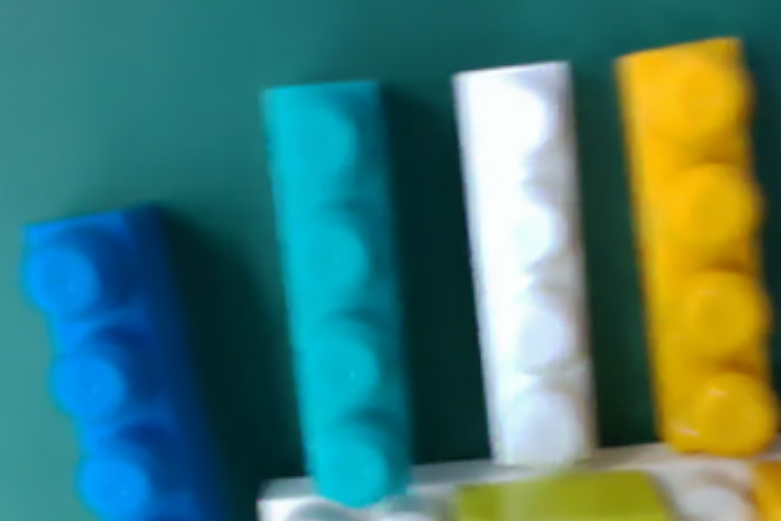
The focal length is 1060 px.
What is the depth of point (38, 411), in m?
0.378
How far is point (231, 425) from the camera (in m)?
0.377
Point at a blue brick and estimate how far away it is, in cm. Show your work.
Location: (324, 120)
Opposite edges: (320, 86), (368, 503)
Size in pixels = sqrt((368 - 320)^2 + (503 - 86)^2) = 420 px
Actual size ≈ 12.1 cm
Depth = focal length * actual size / size in pixels = 1060 * 12.1 / 420 = 30.5 cm
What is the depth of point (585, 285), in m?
0.359
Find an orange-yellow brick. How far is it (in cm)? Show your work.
Location: (683, 83)
Opposite edges: (679, 46), (727, 454)
Size in pixels = sqrt((727 - 679)^2 + (454 - 46)^2) = 411 px
Actual size ≈ 12.5 cm
Depth = focal length * actual size / size in pixels = 1060 * 12.5 / 411 = 32.2 cm
